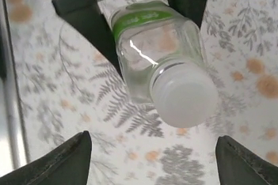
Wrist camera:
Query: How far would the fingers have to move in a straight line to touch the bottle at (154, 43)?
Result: 6.4 centimetres
